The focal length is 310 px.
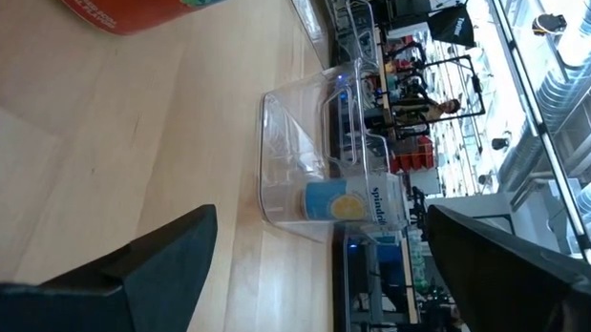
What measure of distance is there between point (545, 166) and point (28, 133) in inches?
180.85

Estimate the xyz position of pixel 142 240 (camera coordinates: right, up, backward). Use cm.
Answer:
(-3.7, -1.8, -7.4)

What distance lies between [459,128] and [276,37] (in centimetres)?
408.7

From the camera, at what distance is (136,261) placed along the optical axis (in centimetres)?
6.3

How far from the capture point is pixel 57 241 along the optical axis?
0.13 metres

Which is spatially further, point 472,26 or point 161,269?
point 472,26

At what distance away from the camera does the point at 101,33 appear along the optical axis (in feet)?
0.53

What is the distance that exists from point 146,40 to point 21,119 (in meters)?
0.09

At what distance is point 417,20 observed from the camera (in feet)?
10.56

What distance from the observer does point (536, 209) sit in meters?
3.67

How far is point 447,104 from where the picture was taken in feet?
11.10

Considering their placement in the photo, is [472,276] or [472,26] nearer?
[472,276]

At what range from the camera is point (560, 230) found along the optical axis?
349.6 cm

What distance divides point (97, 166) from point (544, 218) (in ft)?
15.27

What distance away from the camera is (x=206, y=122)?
236mm

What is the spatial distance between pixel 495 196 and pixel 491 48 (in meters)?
1.81

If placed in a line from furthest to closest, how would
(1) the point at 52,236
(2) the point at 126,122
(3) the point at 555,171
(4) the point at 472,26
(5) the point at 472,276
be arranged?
1. (3) the point at 555,171
2. (4) the point at 472,26
3. (2) the point at 126,122
4. (1) the point at 52,236
5. (5) the point at 472,276

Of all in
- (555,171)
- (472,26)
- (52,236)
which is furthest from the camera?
(555,171)

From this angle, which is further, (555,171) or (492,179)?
(492,179)

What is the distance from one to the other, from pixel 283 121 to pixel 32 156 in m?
0.24

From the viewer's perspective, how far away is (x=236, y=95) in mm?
285

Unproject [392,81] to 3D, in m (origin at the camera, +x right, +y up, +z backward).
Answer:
(1.028, 0.891, -3.276)

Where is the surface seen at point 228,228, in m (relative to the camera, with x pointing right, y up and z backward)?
(-0.052, -0.049, -0.241)
